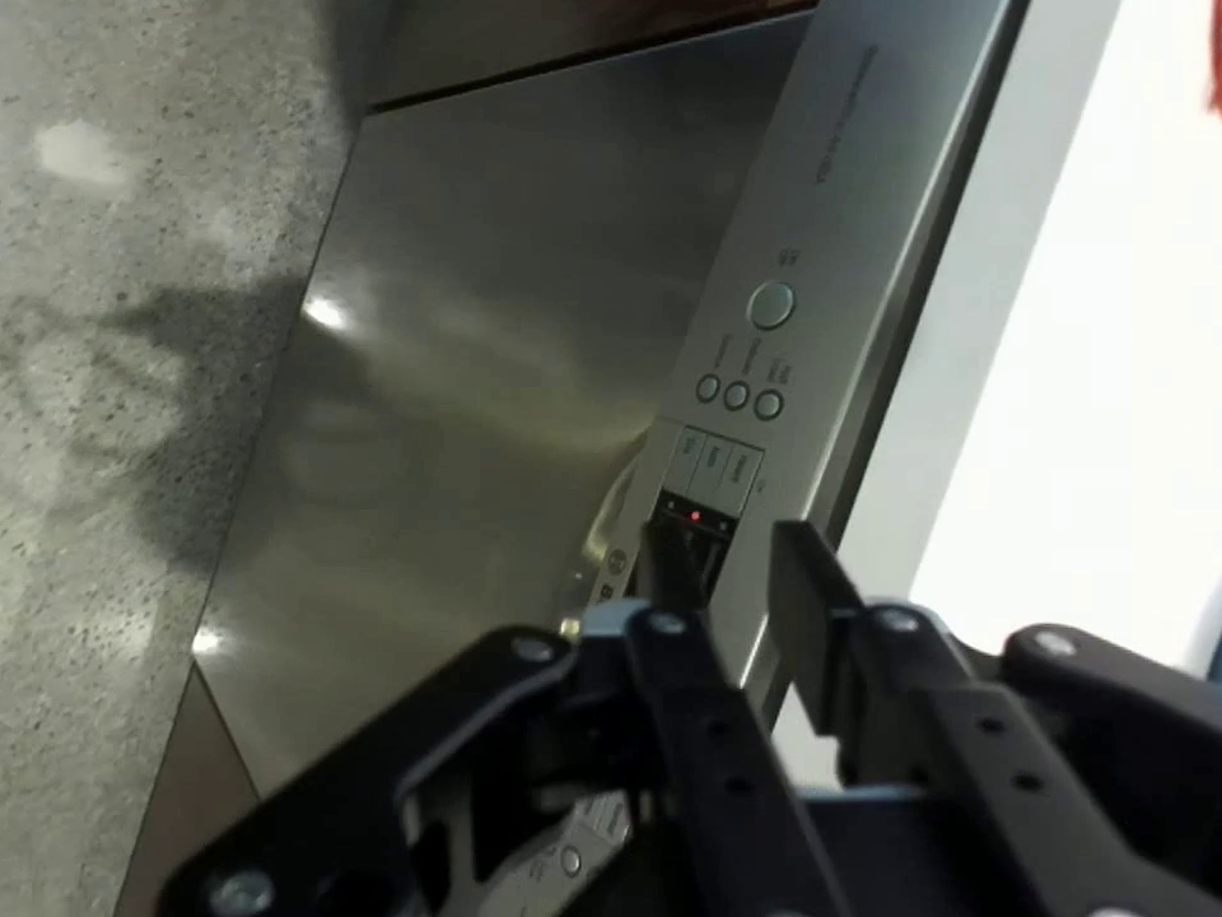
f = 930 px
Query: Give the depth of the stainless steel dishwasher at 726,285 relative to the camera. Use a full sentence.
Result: The stainless steel dishwasher at 726,285 appears at a camera distance of 41.7 centimeters.
